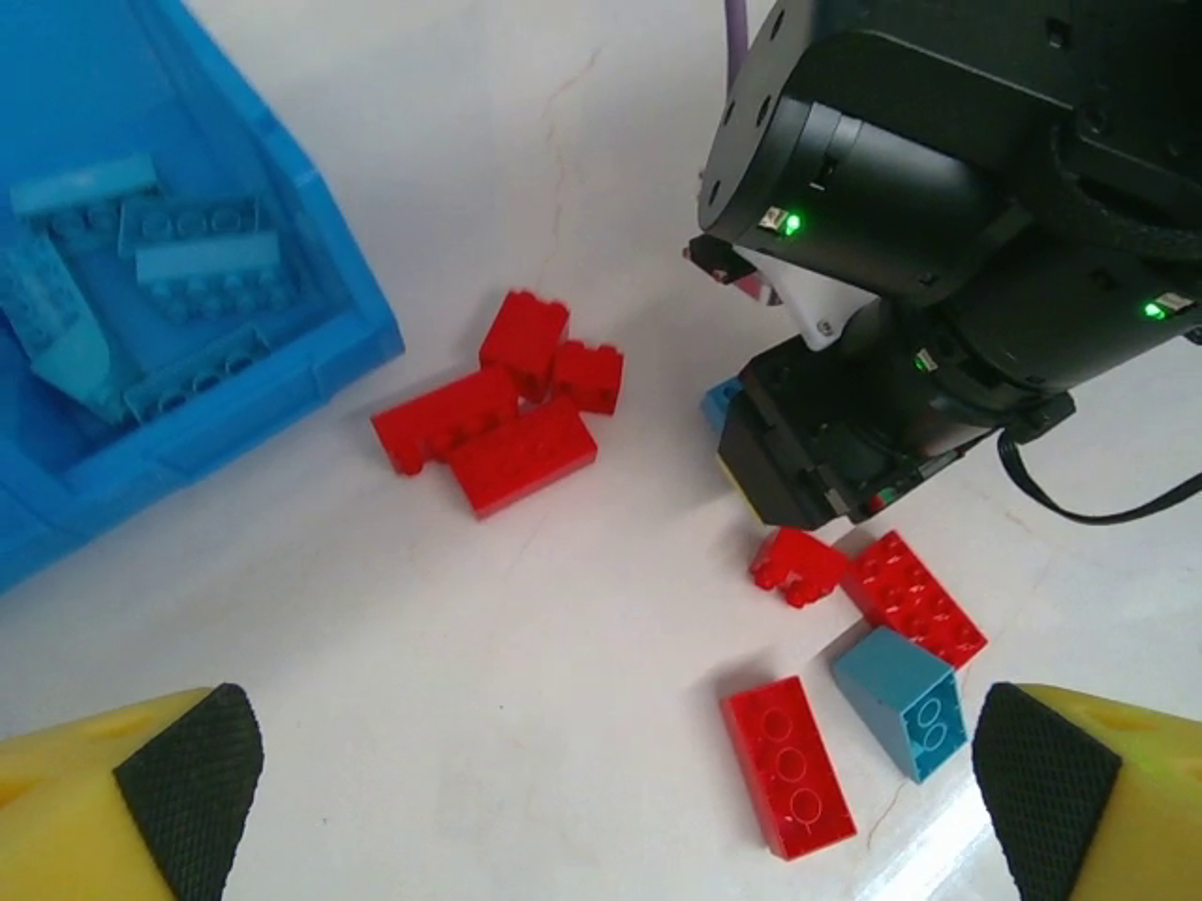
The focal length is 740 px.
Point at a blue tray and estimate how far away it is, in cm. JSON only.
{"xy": [115, 85], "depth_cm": 38.4}
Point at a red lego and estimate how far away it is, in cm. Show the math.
Location: (545, 445)
Opposite edges: (462, 486), (585, 424)
Size in the image = sqrt((585 - 462)**2 + (486 - 424)**2) = 138 px
Physical size ~ 6.3 cm
Depth = focal length * physical size / size in the image = 740 * 6.3 / 138 = 33.8 cm
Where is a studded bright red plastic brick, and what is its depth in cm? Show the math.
Location: (791, 778)
Opposite edges: (748, 783), (825, 754)
Size in the image = sqrt((825 - 748)**2 + (783 - 754)**2) = 82 px
Physical size ~ 3.4 cm
Depth = focal length * physical size / size in the image = 740 * 3.4 / 82 = 30.7 cm
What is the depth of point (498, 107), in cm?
43.6
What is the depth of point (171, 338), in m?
0.360
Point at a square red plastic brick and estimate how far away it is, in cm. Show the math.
Location: (586, 376)
Opposite edges: (552, 372), (621, 382)
Size in the image = sqrt((621 - 552)**2 + (382 - 372)**2) = 70 px
Physical size ~ 3.2 cm
Depth = focal length * physical size / size in the image = 740 * 3.2 / 70 = 33.8 cm
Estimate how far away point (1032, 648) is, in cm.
34.4
